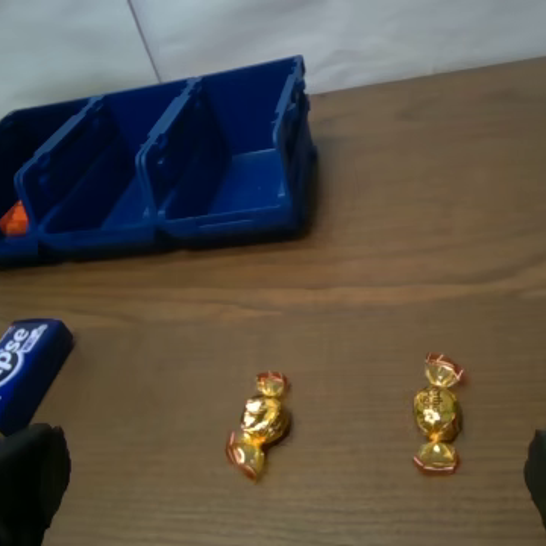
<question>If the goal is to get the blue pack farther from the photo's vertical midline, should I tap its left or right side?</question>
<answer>right</answer>
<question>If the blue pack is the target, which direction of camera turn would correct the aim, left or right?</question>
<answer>left</answer>
